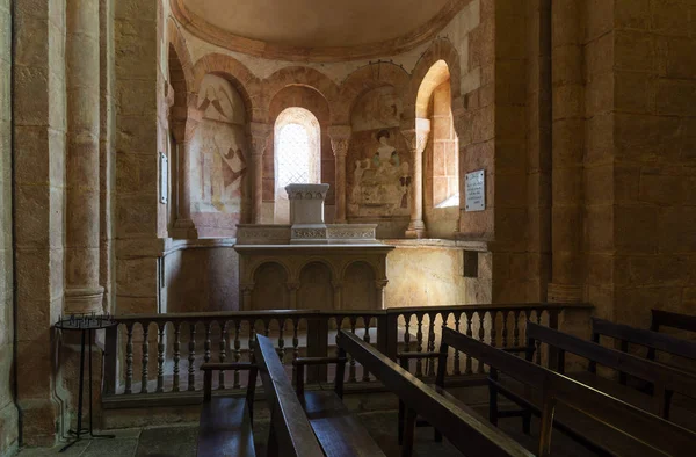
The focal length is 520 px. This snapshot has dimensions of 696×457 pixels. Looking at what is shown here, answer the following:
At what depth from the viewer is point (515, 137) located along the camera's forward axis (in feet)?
20.8

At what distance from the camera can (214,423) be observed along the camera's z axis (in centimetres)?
317

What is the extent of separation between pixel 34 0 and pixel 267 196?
663cm

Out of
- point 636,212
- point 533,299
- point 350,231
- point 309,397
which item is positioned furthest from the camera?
point 350,231

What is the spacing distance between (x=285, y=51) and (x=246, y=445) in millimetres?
8925

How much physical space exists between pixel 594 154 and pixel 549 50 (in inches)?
57.3

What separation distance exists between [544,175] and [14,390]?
5.54 m

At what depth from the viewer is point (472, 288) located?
7020 mm

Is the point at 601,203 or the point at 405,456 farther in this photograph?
the point at 601,203

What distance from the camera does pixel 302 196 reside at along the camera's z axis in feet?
25.7

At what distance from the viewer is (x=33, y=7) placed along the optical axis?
4.08 m

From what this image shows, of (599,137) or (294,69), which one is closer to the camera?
(599,137)

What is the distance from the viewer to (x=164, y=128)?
6492 millimetres

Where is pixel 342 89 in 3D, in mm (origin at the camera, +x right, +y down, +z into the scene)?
(-105, -2793, 10508)

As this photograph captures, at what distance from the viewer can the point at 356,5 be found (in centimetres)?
951

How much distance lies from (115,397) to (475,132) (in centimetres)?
526

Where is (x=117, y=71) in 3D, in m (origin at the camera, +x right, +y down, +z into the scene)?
(-2.32, -1.58, 5.25)

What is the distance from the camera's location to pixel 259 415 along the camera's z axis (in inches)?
176

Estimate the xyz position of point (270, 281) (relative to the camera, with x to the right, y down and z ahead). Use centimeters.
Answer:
(-110, 75, 740)

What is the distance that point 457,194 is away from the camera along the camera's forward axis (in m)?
9.48

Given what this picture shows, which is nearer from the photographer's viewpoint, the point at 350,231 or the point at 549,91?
the point at 549,91

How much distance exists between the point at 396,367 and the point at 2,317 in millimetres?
3009

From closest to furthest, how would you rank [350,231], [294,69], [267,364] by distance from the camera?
[267,364], [350,231], [294,69]
